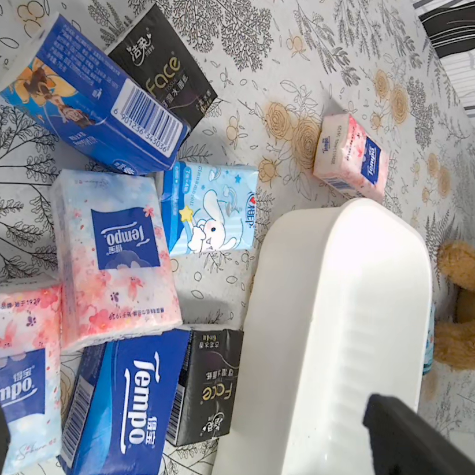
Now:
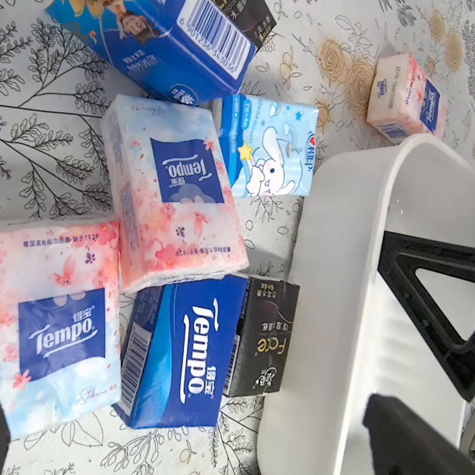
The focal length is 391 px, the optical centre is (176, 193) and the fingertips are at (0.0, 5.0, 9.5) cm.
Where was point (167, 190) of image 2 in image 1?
[104, 257]
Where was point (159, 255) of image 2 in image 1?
[92, 320]
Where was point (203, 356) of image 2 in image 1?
[143, 407]
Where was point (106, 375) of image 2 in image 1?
[45, 431]
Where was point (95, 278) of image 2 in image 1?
[35, 339]
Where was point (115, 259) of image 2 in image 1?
[56, 321]
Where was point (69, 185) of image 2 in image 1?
[19, 248]
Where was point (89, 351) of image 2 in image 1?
[28, 408]
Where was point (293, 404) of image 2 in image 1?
[242, 447]
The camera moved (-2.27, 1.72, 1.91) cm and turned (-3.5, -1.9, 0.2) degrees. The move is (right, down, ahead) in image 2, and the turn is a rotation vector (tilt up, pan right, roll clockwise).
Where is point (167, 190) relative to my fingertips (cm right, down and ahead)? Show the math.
In image 1: (104, 257)
Lens distortion: small
Corrected for the turn = (104, 257) rotated by (3.5, 1.9, -0.2) degrees = (118, 233)
Parallax in x = 118 - 167 = -49 px
Pixels from centre = 118 - 176 = -58 px
Depth = (focal length * move right - pixels from centre * move ahead) / parallax = (391 * (-2.27) - (-58) * 1.91) / (-49) = (-887.57 - (-110.78)) / (-49) = -776.79 / (-49) = 15.9 cm
Right of the camera = (x - centre x) * depth / focal length = (167 - 176) * 15.9 / 391 = -0.4 cm
Down from the camera = (y - centre y) * depth / focal length = (190 - 193) * 15.9 / 391 = -0.1 cm
Offset = (right, down, depth) - fingertips = (-0.4, -0.1, 15.9) - (0.0, 5.0, 9.5) = (-0.4, -5.1, 6.4) cm
If I closed now, would that point be between the fingertips? no
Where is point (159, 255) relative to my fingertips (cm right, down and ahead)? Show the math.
In image 1: (92, 320)
Lens distortion: small
Corrected for the turn = (92, 320) rotated by (3.5, 1.9, -0.2) degrees = (107, 294)
Parallax in x = 107 - 159 = -52 px
Pixels from centre = 107 - 176 = -69 px
Depth = (focal length * move right - pixels from centre * move ahead) / parallax = (391 * (-2.27) - (-69) * 1.91) / (-52) = (-887.57 - (-131.79)) / (-52) = -755.78 / (-52) = 14.5 cm
Right of the camera = (x - centre x) * depth / focal length = (159 - 176) * 14.5 / 391 = -0.6 cm
Down from the camera = (y - centre y) * depth / focal length = (255 - 193) * 14.5 / 391 = 2.3 cm
Offset = (right, down, depth) - fingertips = (-0.6, 2.3, 14.5) - (0.0, 5.0, 9.5) = (-0.6, -2.7, 5.0) cm
If I closed now, would that point be between the fingertips? no
